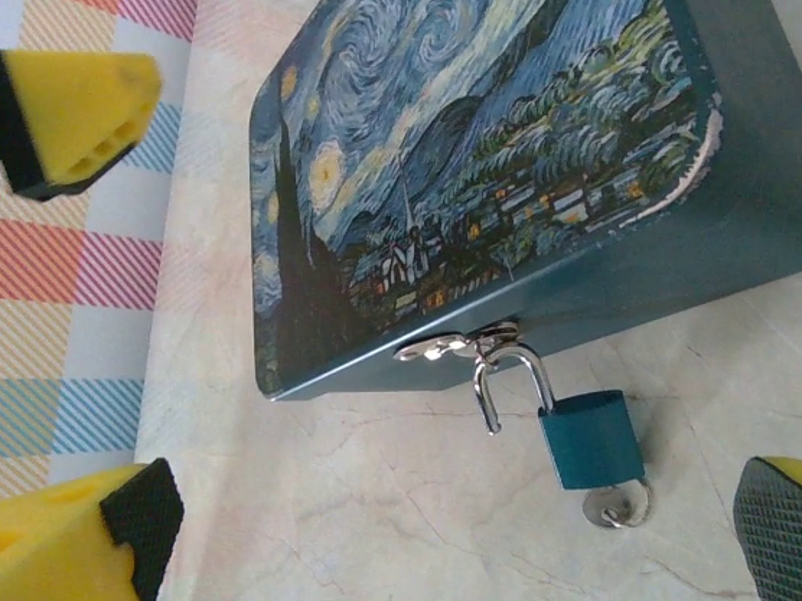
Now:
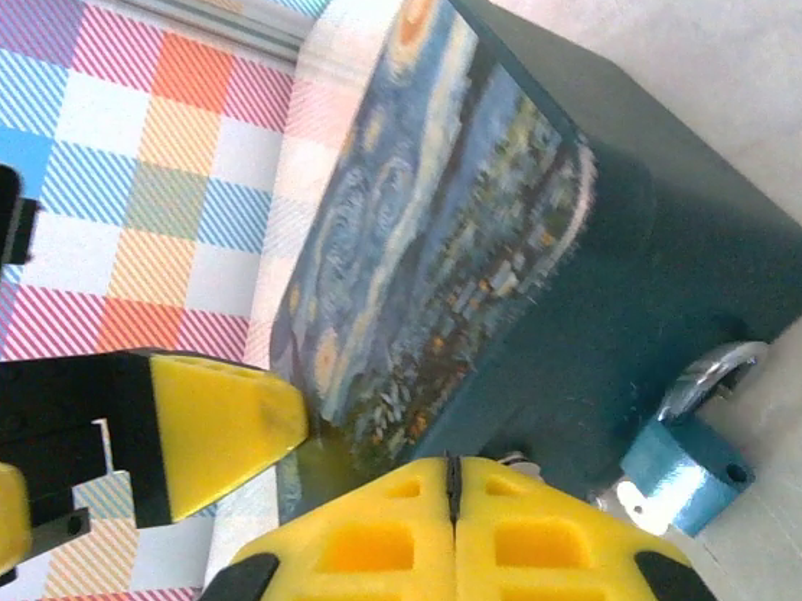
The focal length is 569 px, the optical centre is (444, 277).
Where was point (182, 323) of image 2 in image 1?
[84, 247]
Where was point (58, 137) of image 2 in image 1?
out of view
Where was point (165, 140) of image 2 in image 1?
[50, 40]
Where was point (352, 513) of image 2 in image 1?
on the gripper
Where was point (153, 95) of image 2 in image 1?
out of view
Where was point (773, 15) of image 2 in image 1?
out of view
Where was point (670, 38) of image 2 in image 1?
out of view
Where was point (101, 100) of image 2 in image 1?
out of view
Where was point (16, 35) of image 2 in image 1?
out of view
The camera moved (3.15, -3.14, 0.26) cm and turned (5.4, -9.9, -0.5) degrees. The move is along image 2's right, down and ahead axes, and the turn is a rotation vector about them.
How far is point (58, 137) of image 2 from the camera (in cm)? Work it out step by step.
Same point in image 1: out of view, so can't triangulate
Depth by eye ≈ 66.6 cm
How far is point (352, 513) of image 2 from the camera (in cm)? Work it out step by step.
Same point in image 1: it moves with the camera, so can't triangulate
Depth by eye ≈ 7.2 cm
